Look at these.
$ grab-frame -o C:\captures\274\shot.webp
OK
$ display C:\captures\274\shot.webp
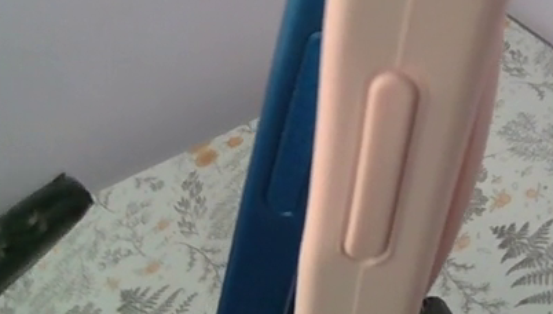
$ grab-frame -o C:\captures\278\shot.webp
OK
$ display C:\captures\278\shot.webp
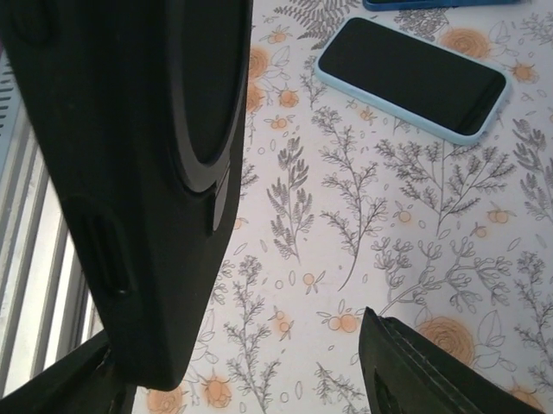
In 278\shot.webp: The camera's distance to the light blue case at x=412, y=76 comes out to 32.4 cm.
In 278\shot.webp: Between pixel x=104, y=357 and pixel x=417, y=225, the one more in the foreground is pixel x=104, y=357.
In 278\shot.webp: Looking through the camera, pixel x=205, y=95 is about 6.5 cm away.
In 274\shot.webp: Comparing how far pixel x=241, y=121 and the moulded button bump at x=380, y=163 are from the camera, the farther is pixel x=241, y=121.
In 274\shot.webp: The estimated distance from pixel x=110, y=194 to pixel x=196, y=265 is 19.9 cm.
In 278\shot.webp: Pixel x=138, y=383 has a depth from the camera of 7.9 cm.
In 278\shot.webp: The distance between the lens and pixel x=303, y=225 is 30.0 cm.
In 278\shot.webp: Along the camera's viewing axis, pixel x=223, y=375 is 26.6 cm out.
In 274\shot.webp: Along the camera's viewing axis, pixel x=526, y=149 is 55.4 cm out.
